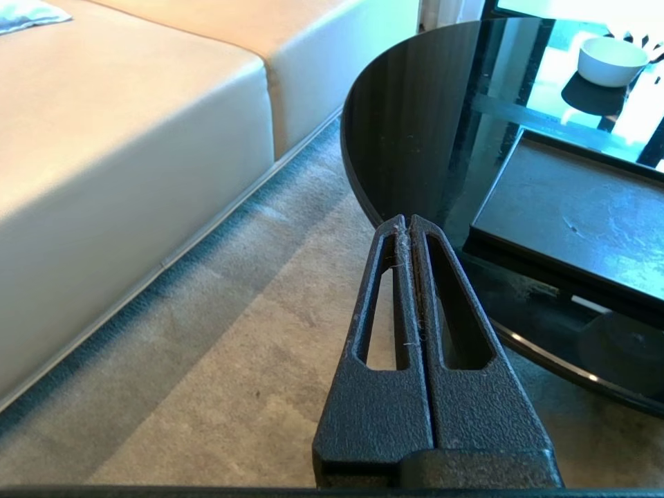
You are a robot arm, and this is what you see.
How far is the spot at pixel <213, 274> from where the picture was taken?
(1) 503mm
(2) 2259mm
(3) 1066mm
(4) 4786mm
(3)
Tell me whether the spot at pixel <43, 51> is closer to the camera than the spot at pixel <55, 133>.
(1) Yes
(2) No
(2)
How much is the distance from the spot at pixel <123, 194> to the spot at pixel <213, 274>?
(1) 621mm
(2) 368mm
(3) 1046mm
(2)
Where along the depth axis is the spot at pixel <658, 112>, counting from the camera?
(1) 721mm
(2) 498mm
(1)
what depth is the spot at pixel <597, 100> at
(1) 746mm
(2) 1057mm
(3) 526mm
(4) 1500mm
(1)
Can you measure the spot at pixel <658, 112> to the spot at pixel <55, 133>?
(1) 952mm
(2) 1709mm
(1)
